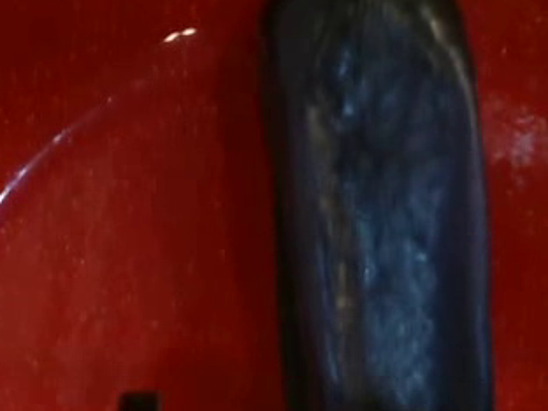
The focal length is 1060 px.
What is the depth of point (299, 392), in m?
0.20
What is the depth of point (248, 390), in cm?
22.2
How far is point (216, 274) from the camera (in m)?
0.23
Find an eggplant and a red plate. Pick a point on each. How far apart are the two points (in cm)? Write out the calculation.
Eggplant: at (374, 137), depth ≈ 19.3 cm
Red plate: at (7, 225), depth ≈ 22.6 cm
Offset in the image plane ≈ 7.4 cm
Depth offset = 22.6 − 19.3 = 3.3 cm
Straight-line distance = √(offset in the image plane² + depth offset²) = √(7.4² + 3.3²) = 8.1 cm
